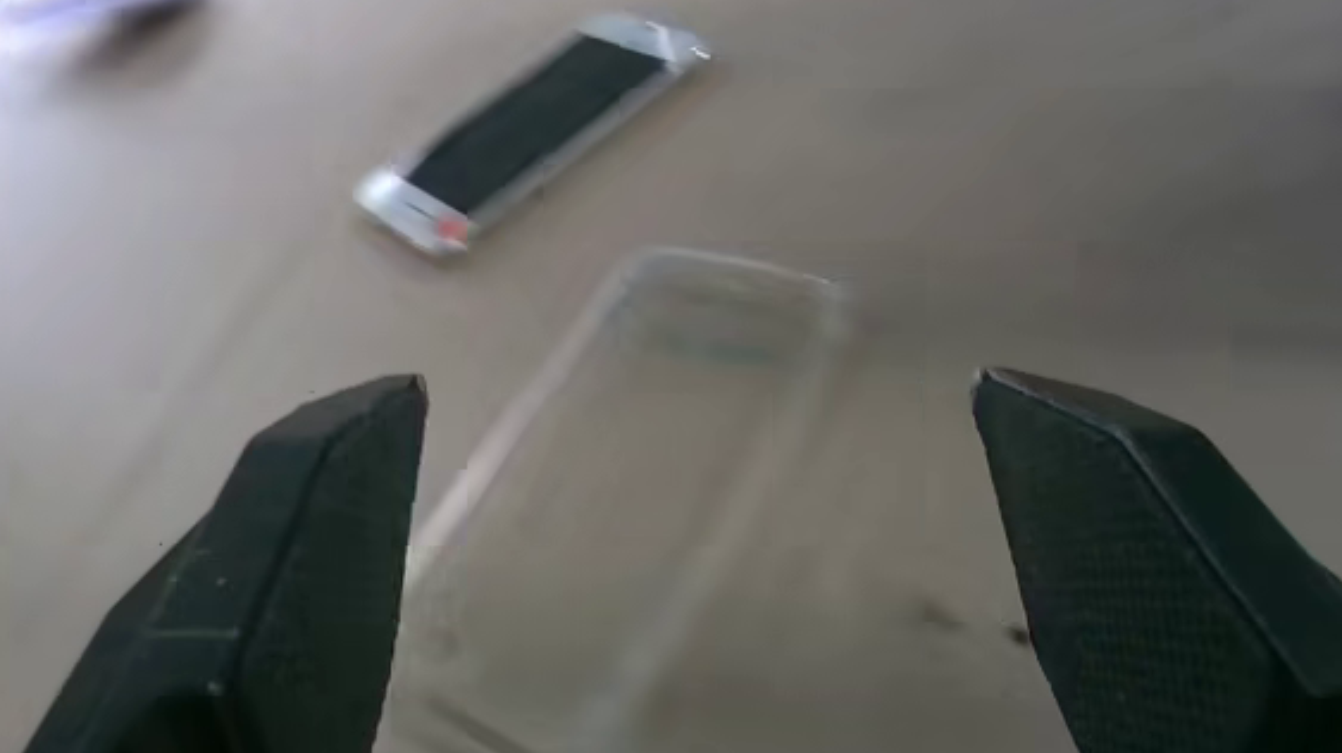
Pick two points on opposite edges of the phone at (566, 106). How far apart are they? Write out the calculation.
Physical size ≈ 11.1 cm
Edge pixels: (390, 231), (676, 29)
Size in pixels = √((676 − 390)² + (231 − 29)²) = 350 px
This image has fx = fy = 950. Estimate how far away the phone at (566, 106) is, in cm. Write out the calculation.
Depth = focal length × physical size ÷ size in pixels = 950 × 11.1 ÷ 350 = 30.1 cm
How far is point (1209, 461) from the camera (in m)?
0.071
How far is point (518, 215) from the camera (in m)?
0.267
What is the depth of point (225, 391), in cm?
25.6
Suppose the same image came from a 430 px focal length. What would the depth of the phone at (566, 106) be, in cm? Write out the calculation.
Depth = focal length × physical size ÷ size in pixels = 430 × 11.1 ÷ 350 = 13.6 cm
